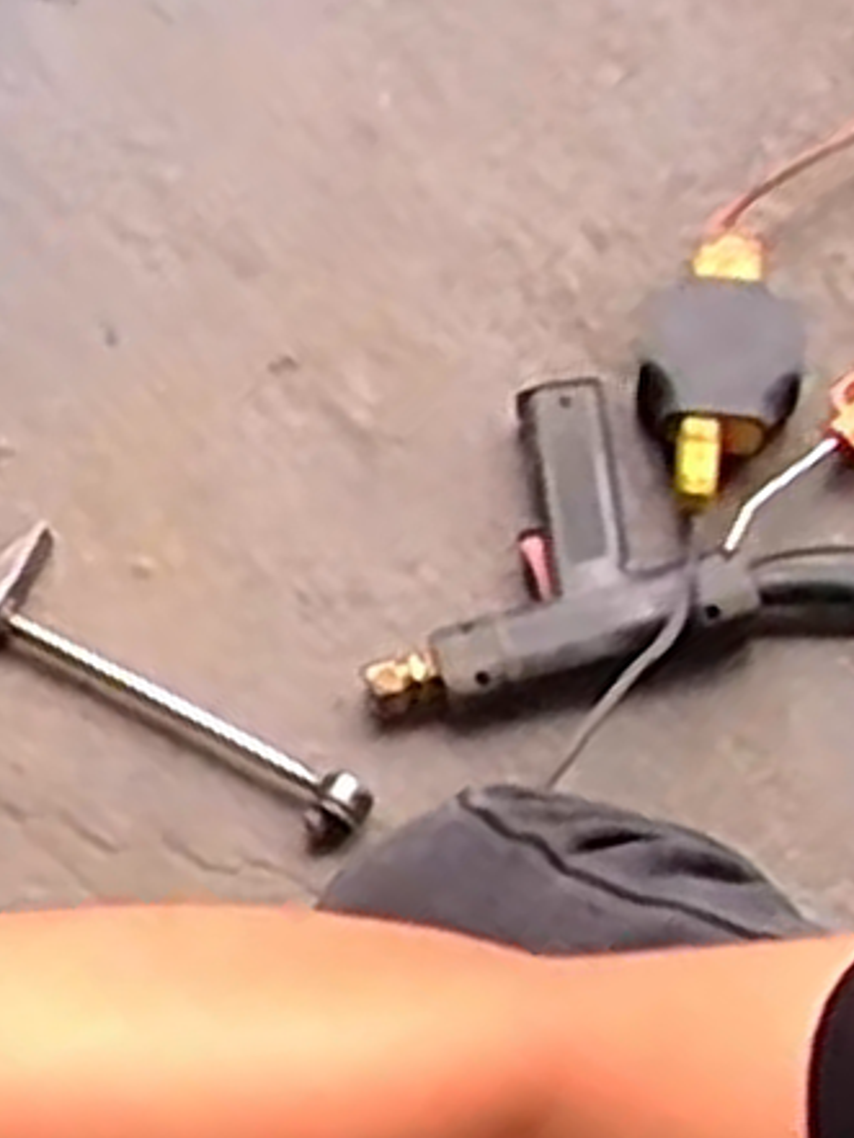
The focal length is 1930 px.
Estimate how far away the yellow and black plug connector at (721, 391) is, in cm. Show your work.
Endpoints: (708, 239), (706, 507)
True size ≈ 14.4 cm
Size in pixels = √((708 − 706)² + (507 − 239)²) = 268 px
Depth = focal length × true size / size in pixels = 1930 × 14.4 / 268 = 103.7 cm
